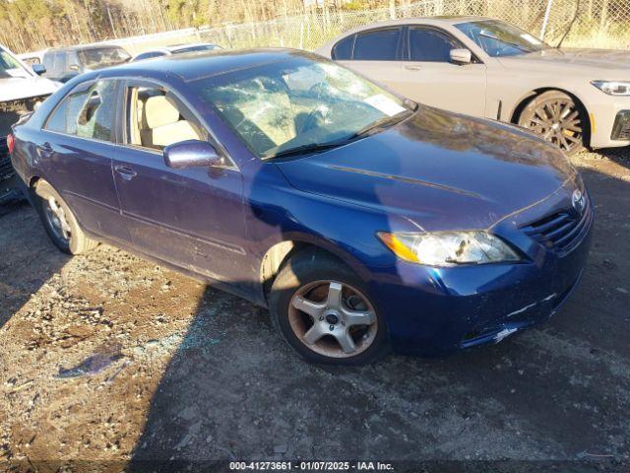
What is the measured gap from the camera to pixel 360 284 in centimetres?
239

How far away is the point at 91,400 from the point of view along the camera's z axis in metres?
2.74

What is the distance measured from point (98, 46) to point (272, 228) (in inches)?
472

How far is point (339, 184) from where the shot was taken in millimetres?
2467

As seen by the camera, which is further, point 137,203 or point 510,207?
point 137,203

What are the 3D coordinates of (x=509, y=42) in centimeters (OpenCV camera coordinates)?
(241, -239, 594)

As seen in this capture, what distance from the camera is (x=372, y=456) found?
220 cm

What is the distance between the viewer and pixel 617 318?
282 cm

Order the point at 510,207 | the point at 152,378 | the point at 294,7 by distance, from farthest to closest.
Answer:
the point at 294,7
the point at 152,378
the point at 510,207

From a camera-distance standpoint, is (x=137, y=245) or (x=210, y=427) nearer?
(x=210, y=427)

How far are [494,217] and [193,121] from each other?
1.84 meters

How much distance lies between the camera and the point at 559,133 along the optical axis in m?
5.28

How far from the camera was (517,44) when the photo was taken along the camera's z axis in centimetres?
595

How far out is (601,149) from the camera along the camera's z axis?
557 centimetres

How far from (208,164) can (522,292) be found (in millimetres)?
1798

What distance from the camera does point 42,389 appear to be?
2.89 m

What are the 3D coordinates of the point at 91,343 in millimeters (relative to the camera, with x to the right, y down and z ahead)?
(-1513, 722, 3244)

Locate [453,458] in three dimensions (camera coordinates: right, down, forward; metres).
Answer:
(0.61, 0.99, 2.13)

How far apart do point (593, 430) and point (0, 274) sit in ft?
15.3

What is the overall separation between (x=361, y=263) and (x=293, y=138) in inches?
40.1

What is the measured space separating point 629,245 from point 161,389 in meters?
3.40

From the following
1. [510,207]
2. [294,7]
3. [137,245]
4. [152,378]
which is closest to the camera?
[510,207]

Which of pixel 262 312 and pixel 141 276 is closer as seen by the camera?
pixel 262 312
